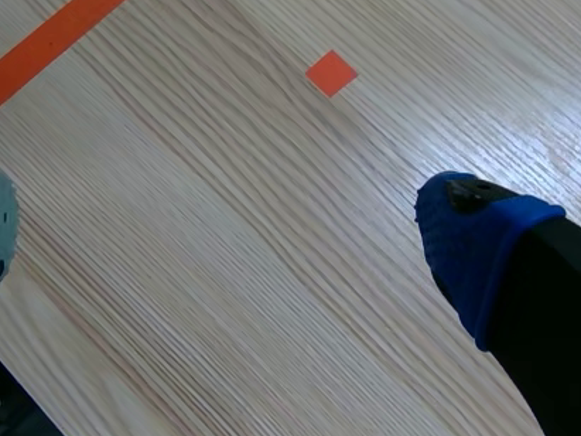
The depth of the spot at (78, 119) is 27.1 cm.
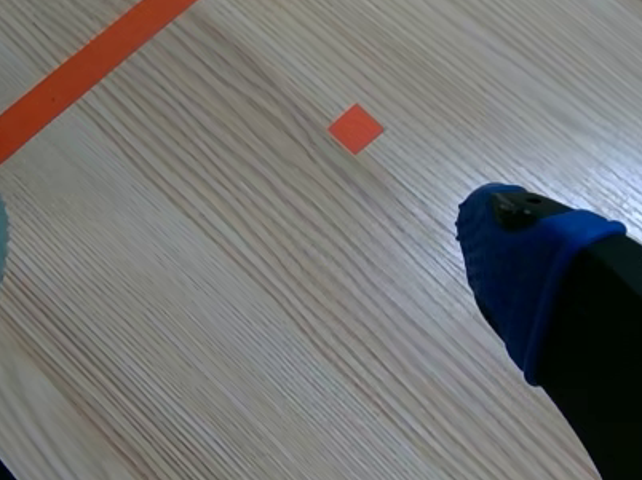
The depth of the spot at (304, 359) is 27.0 cm.
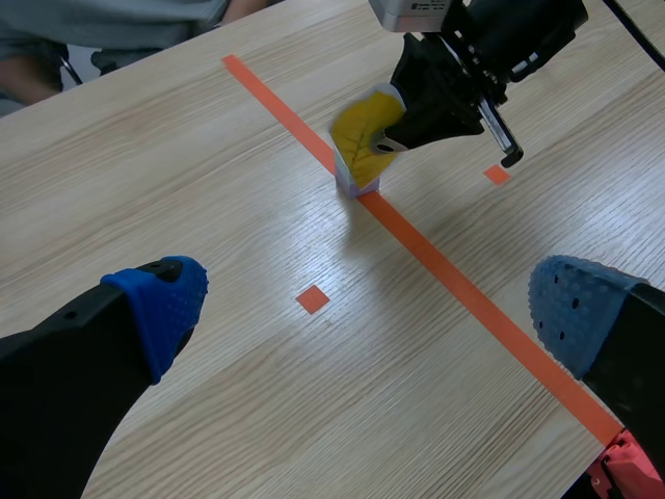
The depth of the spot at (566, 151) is 39.5 cm.
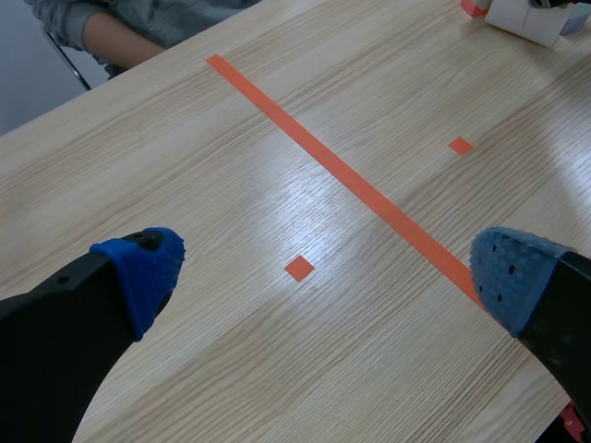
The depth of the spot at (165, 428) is 27.6 cm.
